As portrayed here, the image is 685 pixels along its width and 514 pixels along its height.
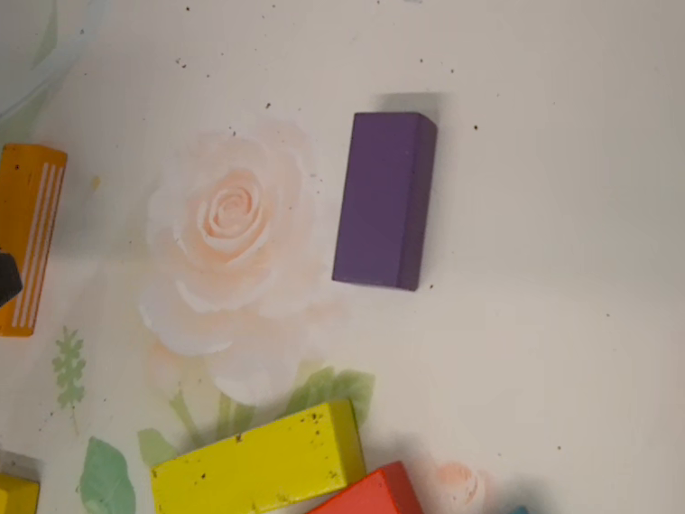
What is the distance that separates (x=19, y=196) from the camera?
1.145 feet

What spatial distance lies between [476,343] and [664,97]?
0.103m

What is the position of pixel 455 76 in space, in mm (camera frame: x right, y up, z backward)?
(44, 65, -231)

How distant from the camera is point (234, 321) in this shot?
0.278 m

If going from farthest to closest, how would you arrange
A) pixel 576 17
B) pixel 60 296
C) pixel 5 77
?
pixel 5 77 → pixel 60 296 → pixel 576 17

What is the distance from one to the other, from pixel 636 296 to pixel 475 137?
8.1 centimetres

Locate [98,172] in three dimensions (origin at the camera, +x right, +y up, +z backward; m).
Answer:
(-0.112, 0.039, -0.338)

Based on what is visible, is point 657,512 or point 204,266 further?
point 204,266

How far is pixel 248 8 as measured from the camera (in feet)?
0.970

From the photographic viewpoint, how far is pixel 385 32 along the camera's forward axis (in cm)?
25.2

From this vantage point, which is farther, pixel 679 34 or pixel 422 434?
pixel 422 434

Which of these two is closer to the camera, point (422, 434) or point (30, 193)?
point (422, 434)

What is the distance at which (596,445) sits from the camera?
7.24 inches

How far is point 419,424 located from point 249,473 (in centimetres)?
6.8

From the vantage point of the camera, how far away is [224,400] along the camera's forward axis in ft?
0.905

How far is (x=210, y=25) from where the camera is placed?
0.308 metres

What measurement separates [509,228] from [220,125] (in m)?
0.147

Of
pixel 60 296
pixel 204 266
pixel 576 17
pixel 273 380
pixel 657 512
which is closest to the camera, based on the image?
pixel 657 512

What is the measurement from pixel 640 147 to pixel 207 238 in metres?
0.189

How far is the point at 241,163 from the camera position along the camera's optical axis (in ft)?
0.940

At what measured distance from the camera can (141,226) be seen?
1.036 ft

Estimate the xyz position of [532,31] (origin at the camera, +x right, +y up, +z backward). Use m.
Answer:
(0.070, 0.078, -0.214)

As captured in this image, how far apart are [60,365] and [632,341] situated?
0.887ft
